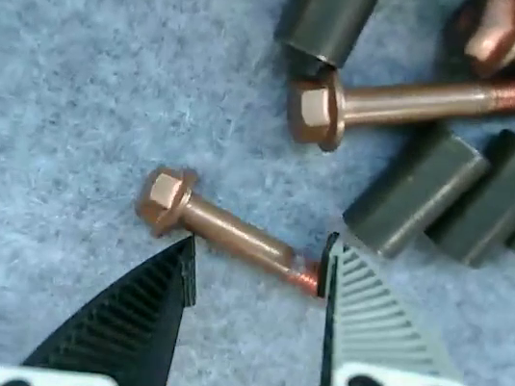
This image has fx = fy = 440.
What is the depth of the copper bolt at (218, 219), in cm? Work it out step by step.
Actual size ≈ 4.4 cm
Edge pixels: (142, 190), (292, 248)
Size in the image = sqrt((292 - 142)^2 + (248 - 190)^2) = 161 px
Depth = focal length * actual size / size in the image = 440 * 4.4 / 161 = 12.0 cm
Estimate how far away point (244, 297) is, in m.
0.128
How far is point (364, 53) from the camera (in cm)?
10.2
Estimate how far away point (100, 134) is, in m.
0.109
